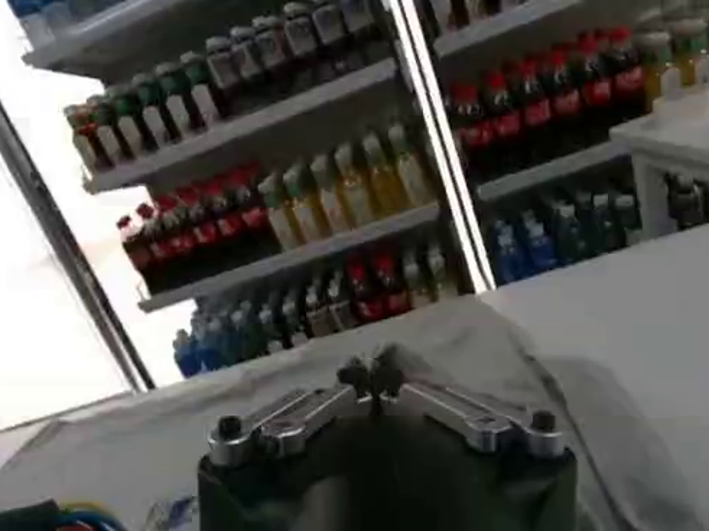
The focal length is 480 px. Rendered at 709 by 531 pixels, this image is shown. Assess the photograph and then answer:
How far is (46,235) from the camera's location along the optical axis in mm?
2022

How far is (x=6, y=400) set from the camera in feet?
7.832

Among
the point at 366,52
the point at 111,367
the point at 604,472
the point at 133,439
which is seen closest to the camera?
the point at 604,472

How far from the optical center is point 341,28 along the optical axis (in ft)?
3.786

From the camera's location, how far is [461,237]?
3.720 feet

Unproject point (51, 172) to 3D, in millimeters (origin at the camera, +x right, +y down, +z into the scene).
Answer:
(-1234, -378, 1951)

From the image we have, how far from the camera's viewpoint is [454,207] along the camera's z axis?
1125 mm

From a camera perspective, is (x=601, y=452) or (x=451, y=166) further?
(x=451, y=166)

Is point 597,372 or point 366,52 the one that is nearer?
point 597,372

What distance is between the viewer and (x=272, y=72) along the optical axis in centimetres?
120.7

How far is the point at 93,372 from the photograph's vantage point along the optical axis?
7.432ft

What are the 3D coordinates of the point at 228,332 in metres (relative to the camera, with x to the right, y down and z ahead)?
(-0.359, 0.192, 1.370)

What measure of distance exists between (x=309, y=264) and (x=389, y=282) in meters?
0.320

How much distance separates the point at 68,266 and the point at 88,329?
318mm

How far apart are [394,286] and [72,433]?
874 mm

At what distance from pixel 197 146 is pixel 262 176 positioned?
195mm

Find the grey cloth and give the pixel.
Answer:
(251, 411)

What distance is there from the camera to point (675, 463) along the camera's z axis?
23.5 centimetres
